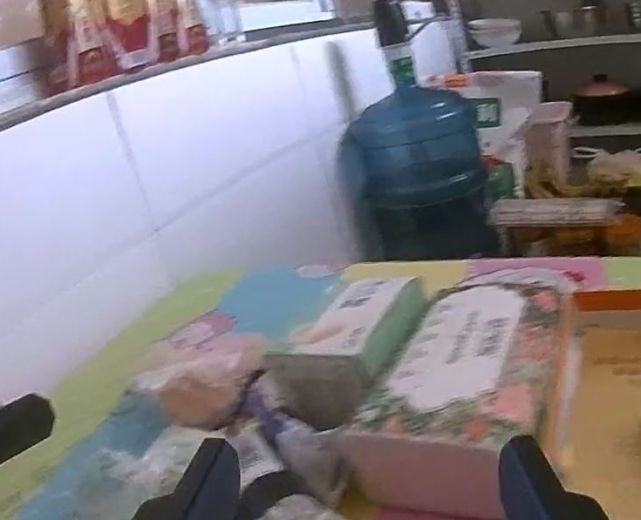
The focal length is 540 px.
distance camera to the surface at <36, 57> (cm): 57.6
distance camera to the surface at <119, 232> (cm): 60.4
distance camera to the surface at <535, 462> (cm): 9.5
